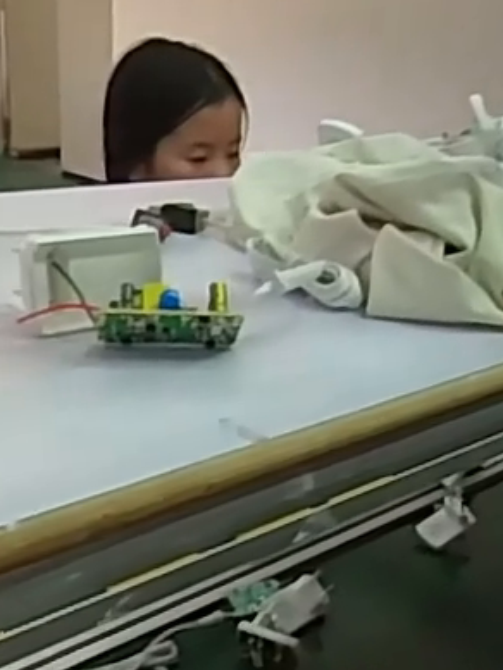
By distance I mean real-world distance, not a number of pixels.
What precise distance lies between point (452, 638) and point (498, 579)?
18.6cm

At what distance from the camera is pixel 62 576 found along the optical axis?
284mm

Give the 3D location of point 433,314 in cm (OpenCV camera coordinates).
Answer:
(8.1, -0.9, 44.9)

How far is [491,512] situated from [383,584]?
0.309 metres

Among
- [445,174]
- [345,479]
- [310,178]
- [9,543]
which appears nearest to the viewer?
[9,543]

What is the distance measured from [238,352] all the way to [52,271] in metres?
0.082

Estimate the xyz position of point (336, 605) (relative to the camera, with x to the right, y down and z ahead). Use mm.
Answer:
(170, 539, 1969)

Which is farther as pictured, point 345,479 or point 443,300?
point 443,300

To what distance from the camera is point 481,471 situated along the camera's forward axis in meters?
1.191

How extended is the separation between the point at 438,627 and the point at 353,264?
152.1 centimetres

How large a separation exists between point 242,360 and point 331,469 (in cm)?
7.0

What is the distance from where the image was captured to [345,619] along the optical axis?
76.94 inches

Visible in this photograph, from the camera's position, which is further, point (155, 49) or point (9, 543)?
point (155, 49)

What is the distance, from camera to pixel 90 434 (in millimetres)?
336

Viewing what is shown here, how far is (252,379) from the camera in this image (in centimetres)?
38.1

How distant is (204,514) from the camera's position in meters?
0.319

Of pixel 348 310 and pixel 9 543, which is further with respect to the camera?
pixel 348 310

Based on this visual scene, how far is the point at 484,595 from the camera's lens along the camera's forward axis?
1.757 meters

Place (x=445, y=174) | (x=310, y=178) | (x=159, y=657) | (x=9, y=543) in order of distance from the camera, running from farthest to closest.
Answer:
(x=159, y=657) → (x=310, y=178) → (x=445, y=174) → (x=9, y=543)

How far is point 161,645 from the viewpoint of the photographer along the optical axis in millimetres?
838

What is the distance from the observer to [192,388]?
36.8 cm

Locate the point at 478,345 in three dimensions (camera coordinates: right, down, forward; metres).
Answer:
(0.097, 0.005, 0.430)

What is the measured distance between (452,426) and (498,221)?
11.5 centimetres
